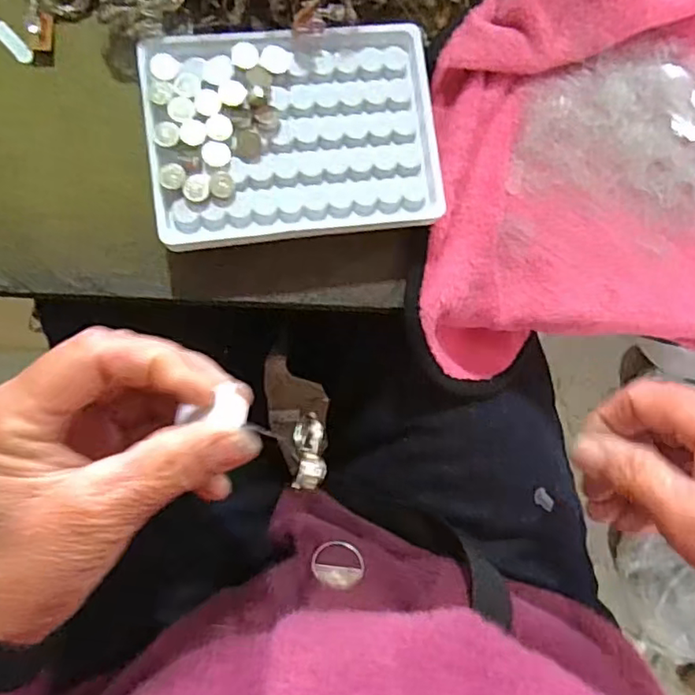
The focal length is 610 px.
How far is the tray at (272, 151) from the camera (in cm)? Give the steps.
Edges: (147, 148), (433, 116)
Actual size ≈ 13.1 cm
Size in the image = √((433 - 147)² + (148 - 116)²) = 288 px
Distance = focal length · actual size / size in the image = 610 · 13.1 / 288 = 27.7 cm
